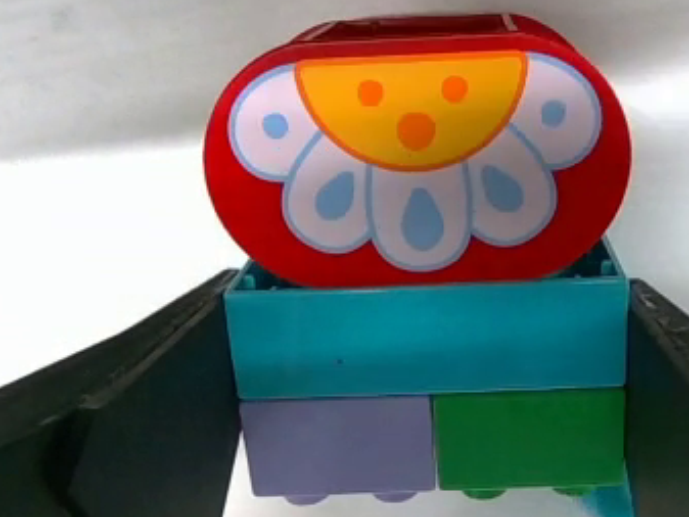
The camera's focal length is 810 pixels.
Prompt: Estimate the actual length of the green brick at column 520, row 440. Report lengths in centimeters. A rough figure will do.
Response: 3

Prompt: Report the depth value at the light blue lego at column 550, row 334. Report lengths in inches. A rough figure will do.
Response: 5

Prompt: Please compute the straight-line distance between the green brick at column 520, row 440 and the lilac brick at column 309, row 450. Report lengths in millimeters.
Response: 35

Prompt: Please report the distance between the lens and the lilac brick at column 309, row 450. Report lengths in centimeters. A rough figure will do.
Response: 13

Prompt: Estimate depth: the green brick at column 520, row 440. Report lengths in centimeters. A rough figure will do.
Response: 13

